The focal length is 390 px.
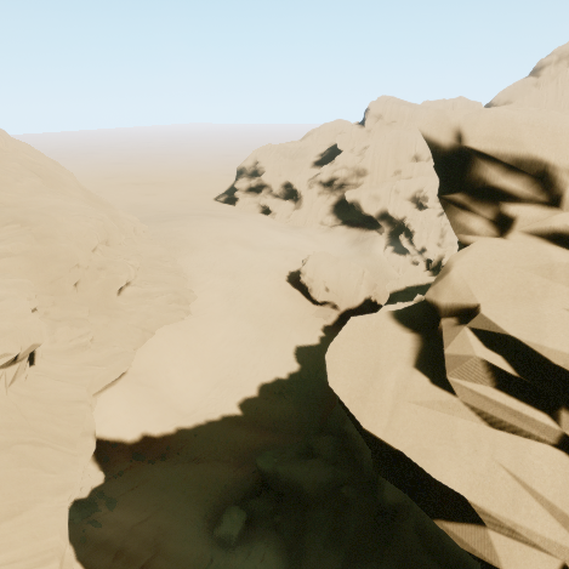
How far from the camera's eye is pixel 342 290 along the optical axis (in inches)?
1823

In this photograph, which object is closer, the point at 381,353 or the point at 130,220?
the point at 381,353

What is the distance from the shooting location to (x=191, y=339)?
3489 centimetres

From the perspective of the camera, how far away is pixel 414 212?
66.7m

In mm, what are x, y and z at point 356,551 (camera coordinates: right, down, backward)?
(2903, 11048, -17583)

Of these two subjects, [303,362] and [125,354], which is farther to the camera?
[303,362]

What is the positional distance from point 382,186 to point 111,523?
70539 mm

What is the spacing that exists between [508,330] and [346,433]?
18.2 metres

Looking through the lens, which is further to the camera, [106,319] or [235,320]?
[235,320]

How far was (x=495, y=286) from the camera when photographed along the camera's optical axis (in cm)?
550

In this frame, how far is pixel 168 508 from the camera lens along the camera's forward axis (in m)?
20.6

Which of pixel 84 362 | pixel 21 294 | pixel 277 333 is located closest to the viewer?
pixel 21 294

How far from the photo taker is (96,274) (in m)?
28.6

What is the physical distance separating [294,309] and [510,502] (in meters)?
40.6

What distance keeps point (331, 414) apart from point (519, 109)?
69.3ft

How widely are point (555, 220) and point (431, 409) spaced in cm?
335

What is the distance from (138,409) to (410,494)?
956 inches

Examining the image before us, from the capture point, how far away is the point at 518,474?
14.8 feet

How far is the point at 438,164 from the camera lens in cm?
701

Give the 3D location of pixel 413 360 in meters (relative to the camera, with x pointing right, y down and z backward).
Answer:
(1.77, 1.04, -5.65)

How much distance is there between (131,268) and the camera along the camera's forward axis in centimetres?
3310

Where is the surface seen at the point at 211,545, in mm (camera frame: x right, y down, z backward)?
(-3479, 12052, -19142)

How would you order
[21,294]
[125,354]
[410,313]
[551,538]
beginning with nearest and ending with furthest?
[551,538], [410,313], [21,294], [125,354]
